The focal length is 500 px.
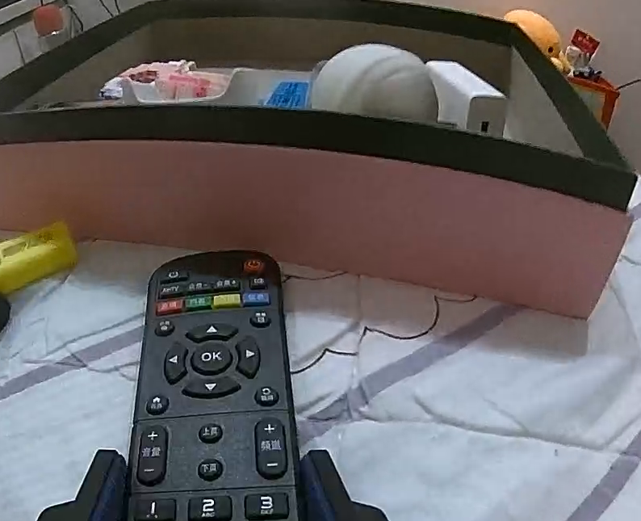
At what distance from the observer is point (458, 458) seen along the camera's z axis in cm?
12.1

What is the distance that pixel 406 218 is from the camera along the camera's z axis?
0.161 metres

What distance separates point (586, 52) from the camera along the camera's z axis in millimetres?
1105

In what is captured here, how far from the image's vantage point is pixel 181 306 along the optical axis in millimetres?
147

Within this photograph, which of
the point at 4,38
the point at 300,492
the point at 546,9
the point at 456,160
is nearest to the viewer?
the point at 300,492

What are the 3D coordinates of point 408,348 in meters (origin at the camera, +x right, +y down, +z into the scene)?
(0.028, 0.026, 0.151)

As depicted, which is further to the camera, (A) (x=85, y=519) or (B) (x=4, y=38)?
(B) (x=4, y=38)

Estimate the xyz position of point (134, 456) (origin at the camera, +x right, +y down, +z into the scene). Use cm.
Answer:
(-4.4, 4.7, 10.6)

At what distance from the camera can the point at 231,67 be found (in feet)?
1.173

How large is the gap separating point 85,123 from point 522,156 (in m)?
0.146

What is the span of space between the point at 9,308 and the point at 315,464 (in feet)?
0.413

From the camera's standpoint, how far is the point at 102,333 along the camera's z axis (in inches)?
5.92

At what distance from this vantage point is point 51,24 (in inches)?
36.76

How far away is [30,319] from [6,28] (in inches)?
44.26

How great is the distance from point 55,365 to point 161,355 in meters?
0.040

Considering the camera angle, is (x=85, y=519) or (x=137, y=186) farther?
(x=137, y=186)

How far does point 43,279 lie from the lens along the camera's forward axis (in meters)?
0.170

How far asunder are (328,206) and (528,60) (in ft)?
0.664

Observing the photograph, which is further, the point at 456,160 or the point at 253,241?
the point at 253,241

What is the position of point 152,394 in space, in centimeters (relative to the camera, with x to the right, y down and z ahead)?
(-4.3, 3.5, 12.1)

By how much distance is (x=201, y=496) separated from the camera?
98 mm

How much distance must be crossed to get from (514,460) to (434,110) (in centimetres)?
11.5

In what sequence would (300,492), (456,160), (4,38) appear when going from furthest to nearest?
1. (4,38)
2. (456,160)
3. (300,492)
